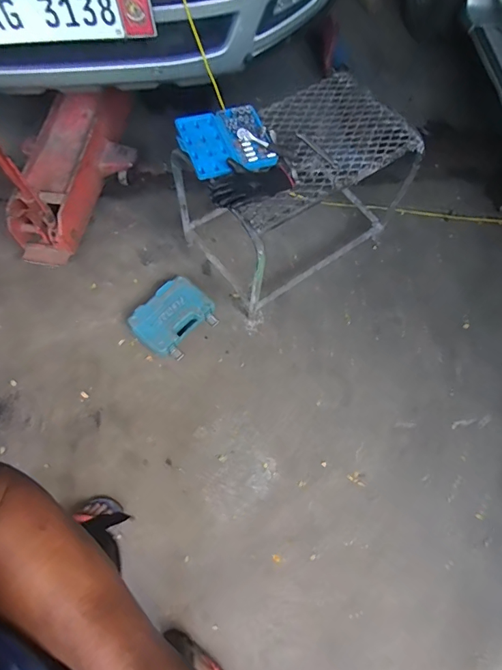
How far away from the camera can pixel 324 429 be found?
135.6 cm

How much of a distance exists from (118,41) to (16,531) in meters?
1.212

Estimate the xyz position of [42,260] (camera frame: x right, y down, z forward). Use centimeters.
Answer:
(-74.0, -26.3, 148.5)

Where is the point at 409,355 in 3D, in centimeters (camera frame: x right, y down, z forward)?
(54.5, 6.9, 143.8)

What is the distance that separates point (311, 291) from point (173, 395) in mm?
617

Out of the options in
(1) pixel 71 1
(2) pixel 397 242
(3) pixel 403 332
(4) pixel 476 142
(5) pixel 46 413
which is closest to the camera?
(1) pixel 71 1

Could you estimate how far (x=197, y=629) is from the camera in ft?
3.679

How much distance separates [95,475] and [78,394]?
0.262 meters

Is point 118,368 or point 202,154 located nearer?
point 202,154

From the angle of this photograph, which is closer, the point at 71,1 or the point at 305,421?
the point at 71,1

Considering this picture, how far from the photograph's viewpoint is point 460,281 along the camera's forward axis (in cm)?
155.0

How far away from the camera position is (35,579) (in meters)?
0.286

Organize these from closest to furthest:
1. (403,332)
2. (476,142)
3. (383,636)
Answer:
(383,636) < (403,332) < (476,142)

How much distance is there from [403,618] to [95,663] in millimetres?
1162

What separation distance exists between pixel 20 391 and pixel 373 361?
3.800 feet

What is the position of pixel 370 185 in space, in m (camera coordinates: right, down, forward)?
(0.482, -0.603, 1.686)

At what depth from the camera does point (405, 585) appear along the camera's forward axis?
3.840 feet

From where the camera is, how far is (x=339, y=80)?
51.68 inches

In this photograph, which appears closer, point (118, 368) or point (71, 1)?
point (71, 1)

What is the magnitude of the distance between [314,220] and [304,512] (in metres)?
1.075

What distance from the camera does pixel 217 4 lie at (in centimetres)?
104.2

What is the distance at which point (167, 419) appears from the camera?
134.5 cm

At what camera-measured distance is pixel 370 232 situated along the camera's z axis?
1.545m
